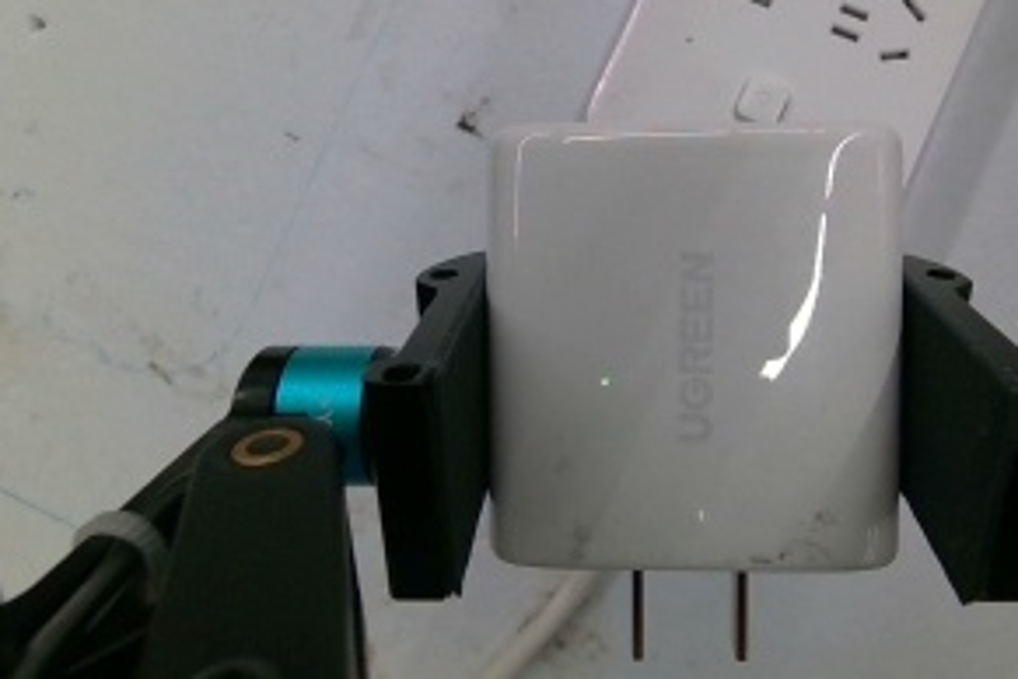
the small white plastic plug-in charger seen at (694, 253) - width:
5 centimeters
